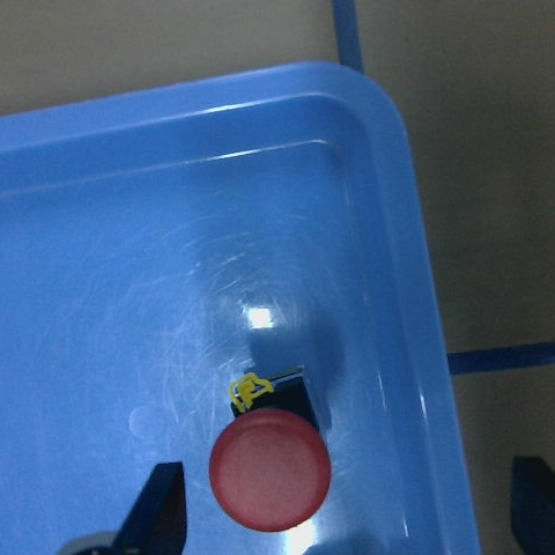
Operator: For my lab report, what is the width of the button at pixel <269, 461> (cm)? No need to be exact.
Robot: 4 centimeters
